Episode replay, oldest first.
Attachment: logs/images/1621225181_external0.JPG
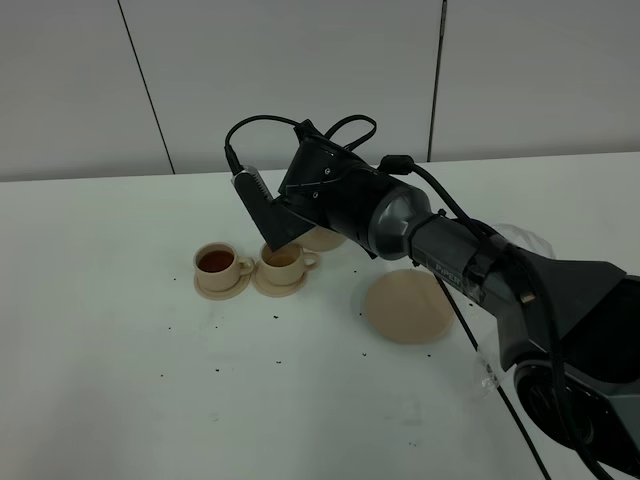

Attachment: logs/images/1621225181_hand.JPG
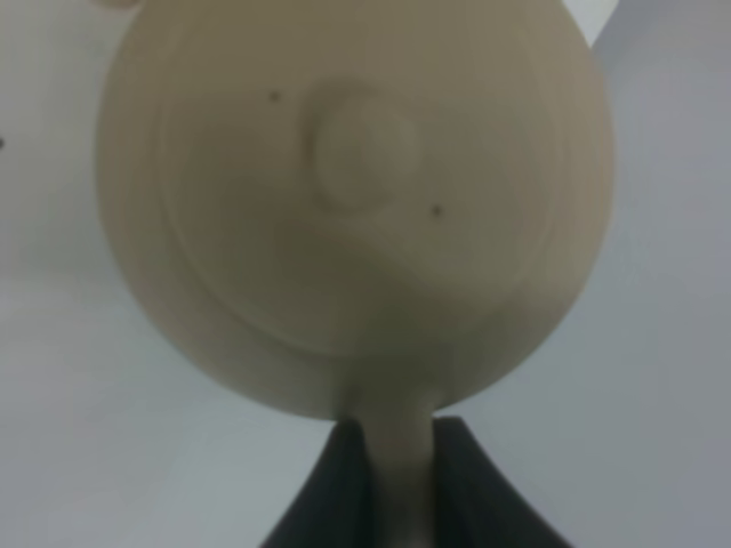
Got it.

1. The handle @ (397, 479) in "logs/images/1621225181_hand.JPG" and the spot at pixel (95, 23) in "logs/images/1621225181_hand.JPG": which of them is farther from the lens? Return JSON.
{"result": "spot at pixel (95, 23) in \"logs/images/1621225181_hand.JPG\""}
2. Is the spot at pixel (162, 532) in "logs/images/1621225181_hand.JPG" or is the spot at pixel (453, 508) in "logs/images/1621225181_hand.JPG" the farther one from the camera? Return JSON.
{"result": "spot at pixel (162, 532) in \"logs/images/1621225181_hand.JPG\""}
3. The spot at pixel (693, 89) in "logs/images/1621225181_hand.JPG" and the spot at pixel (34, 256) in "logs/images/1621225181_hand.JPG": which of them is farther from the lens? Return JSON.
{"result": "spot at pixel (693, 89) in \"logs/images/1621225181_hand.JPG\""}
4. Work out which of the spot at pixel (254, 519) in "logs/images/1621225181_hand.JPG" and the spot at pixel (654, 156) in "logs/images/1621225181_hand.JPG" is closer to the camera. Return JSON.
{"result": "spot at pixel (654, 156) in \"logs/images/1621225181_hand.JPG\""}
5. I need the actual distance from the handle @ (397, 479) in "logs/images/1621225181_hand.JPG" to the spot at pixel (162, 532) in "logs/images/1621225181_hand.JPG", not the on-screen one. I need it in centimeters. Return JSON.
{"result_cm": 25.3}
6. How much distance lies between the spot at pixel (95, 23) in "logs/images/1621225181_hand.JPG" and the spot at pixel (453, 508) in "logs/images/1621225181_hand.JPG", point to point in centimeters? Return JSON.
{"result_cm": 13.9}
